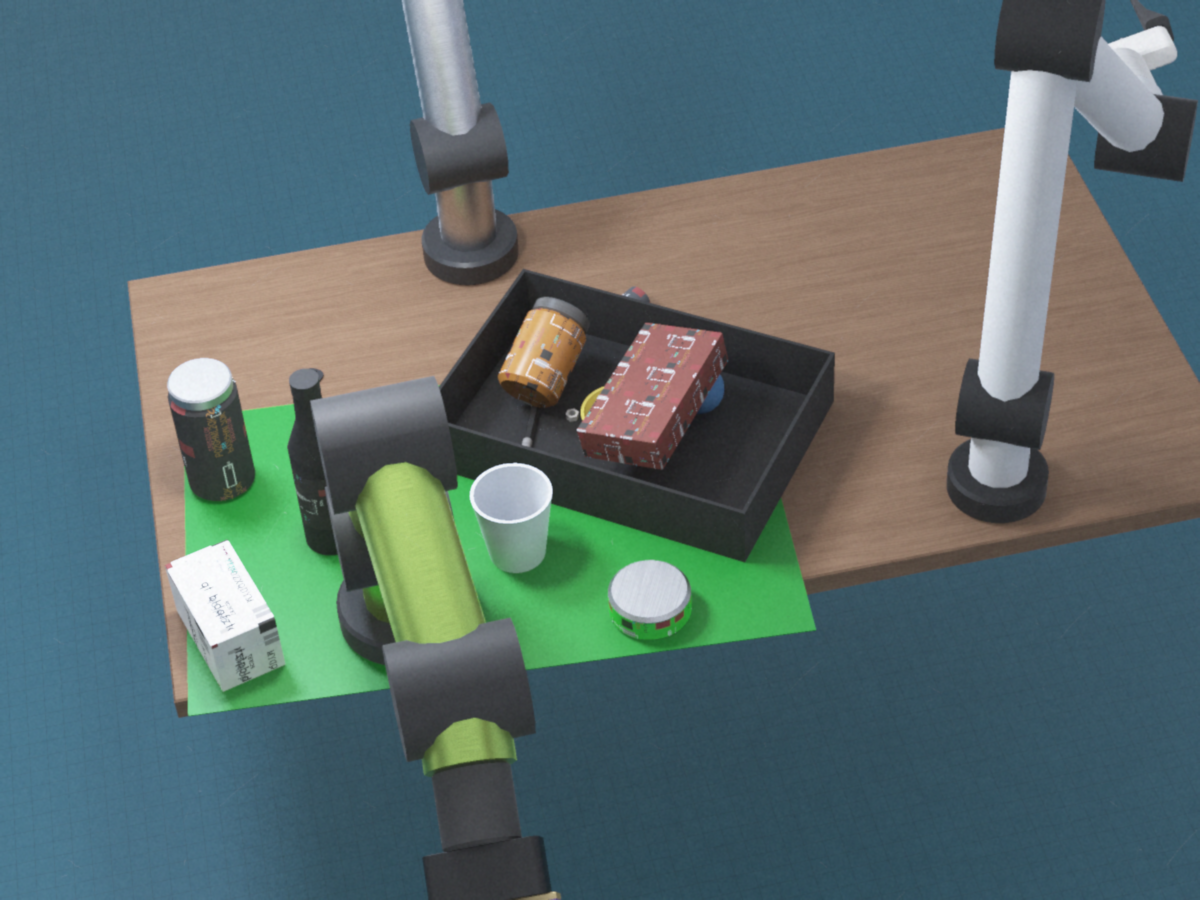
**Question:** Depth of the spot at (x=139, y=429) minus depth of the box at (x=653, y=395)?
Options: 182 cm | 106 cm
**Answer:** 106 cm

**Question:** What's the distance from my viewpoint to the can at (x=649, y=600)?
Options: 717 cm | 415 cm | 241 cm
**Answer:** 241 cm

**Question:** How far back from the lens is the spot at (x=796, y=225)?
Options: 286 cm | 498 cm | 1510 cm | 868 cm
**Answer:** 286 cm

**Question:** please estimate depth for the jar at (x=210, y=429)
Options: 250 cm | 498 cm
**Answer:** 250 cm

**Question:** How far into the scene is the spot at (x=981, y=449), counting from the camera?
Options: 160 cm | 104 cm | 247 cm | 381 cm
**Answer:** 247 cm

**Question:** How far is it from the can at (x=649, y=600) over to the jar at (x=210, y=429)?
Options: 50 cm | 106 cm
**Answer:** 50 cm

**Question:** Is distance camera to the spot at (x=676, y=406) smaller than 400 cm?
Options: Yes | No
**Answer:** Yes

